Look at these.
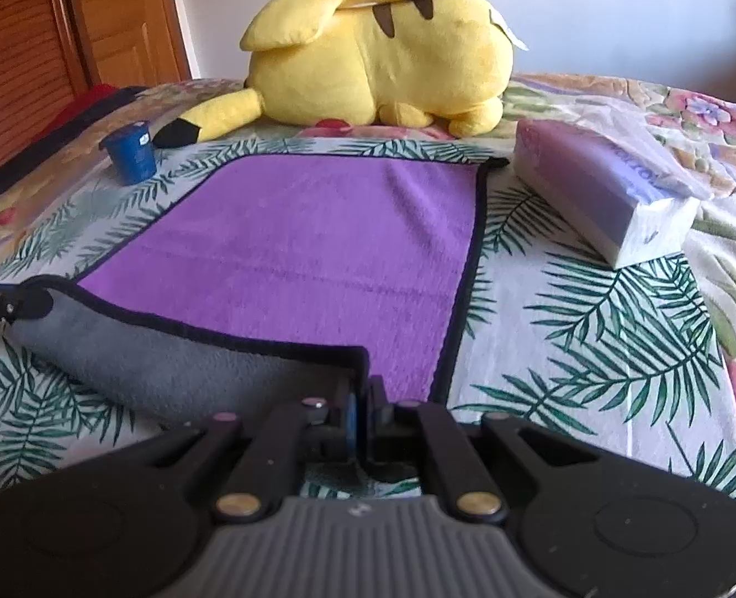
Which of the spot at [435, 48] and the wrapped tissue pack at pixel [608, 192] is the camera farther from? the spot at [435, 48]
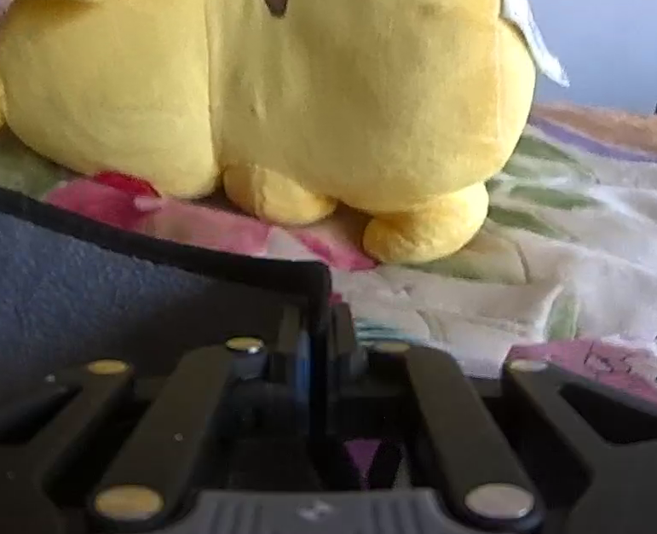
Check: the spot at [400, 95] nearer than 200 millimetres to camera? no
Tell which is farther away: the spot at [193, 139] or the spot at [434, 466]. the spot at [193, 139]
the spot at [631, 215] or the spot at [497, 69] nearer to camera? the spot at [497, 69]
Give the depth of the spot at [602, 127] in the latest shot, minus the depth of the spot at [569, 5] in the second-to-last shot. -438 millimetres
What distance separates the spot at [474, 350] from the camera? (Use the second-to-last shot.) 207 millimetres
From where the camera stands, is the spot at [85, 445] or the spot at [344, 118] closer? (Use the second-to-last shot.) the spot at [85, 445]
